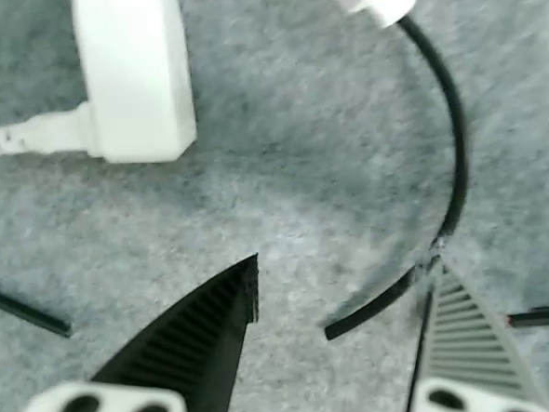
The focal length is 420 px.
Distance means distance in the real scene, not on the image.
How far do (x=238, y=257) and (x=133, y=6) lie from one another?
0.082 m

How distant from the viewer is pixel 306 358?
0.158m

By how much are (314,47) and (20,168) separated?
0.100 metres

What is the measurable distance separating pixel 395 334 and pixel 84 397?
0.110 metres

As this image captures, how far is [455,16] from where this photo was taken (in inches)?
4.51

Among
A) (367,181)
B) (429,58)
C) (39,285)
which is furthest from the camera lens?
(39,285)

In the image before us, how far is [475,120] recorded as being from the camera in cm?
12.4

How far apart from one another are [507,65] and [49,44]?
0.131 m

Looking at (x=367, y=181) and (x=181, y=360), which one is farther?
(x=367, y=181)

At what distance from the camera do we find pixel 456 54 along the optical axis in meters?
0.118

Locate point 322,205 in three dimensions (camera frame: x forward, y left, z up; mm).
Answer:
(136, -16, 0)

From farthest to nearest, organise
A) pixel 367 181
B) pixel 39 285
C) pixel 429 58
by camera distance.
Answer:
pixel 39 285
pixel 367 181
pixel 429 58

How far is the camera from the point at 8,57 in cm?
12.5

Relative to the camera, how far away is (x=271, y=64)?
0.122 m

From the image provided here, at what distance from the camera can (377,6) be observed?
0.100 metres

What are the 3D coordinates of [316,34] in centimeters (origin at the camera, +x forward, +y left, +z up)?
(11.8, -1.2, 4.8)

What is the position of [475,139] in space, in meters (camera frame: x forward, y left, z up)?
(0.126, -0.060, 0.020)

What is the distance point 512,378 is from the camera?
3.04 inches

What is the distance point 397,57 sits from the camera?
119 millimetres

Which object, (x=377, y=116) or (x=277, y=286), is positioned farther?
(x=277, y=286)

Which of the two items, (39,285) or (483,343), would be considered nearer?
(483,343)

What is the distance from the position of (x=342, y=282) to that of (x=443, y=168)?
0.165ft

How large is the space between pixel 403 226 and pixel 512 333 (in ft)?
0.192
